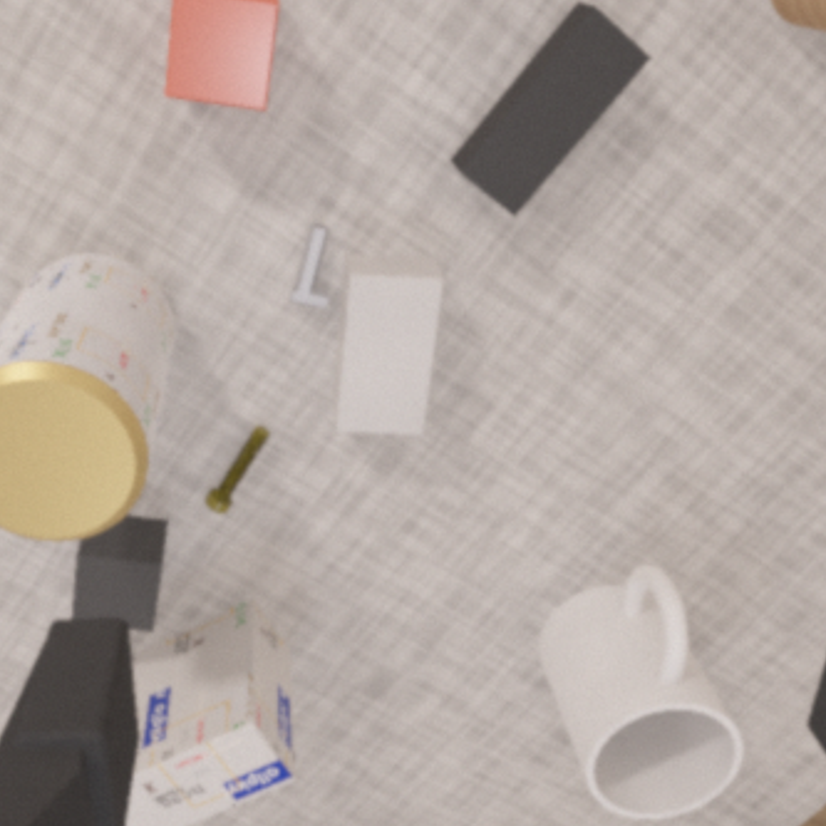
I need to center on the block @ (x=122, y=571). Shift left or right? The answer is left.
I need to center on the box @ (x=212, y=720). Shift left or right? The answer is left.
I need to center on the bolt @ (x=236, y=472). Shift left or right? The answer is left.
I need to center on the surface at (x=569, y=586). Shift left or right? The answer is right.
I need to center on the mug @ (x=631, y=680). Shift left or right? The answer is right.
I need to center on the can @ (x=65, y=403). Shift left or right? The answer is left.
